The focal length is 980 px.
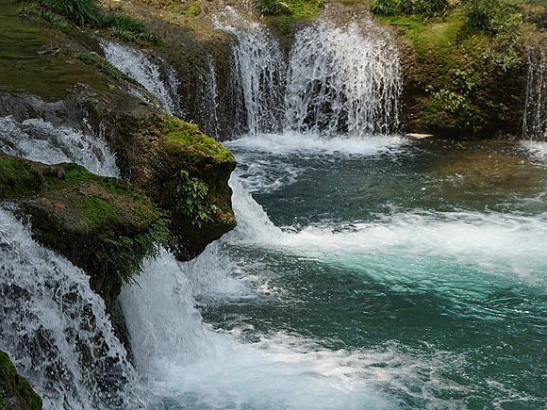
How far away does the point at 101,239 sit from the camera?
24.1 ft

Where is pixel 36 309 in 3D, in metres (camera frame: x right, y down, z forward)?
(-1.66, 0.73, 6.93)

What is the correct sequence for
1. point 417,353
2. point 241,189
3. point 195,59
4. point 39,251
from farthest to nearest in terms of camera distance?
point 195,59, point 241,189, point 417,353, point 39,251

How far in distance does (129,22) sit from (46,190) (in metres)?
7.74

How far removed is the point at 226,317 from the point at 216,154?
1.59 m

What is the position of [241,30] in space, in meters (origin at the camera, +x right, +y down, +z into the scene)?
(-0.52, -2.87, 16.25)

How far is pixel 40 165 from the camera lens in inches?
310

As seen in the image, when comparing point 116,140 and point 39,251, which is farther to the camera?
point 116,140

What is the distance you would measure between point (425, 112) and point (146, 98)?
6.84 metres

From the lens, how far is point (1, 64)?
11.2 m

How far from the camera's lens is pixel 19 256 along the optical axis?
6.94m

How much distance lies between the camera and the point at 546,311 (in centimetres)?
947

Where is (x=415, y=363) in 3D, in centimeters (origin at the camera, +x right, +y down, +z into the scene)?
(121, 136, 835)

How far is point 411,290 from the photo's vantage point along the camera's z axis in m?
9.88

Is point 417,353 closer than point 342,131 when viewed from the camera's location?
Yes

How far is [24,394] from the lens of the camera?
17.8 feet

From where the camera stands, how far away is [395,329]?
905 centimetres

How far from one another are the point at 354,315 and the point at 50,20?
7.42m

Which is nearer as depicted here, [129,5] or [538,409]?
[538,409]

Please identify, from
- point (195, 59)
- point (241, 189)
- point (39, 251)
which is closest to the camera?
point (39, 251)

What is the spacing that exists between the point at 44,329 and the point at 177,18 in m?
9.86

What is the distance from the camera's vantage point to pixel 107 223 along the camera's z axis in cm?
741

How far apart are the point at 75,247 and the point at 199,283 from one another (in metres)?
2.80
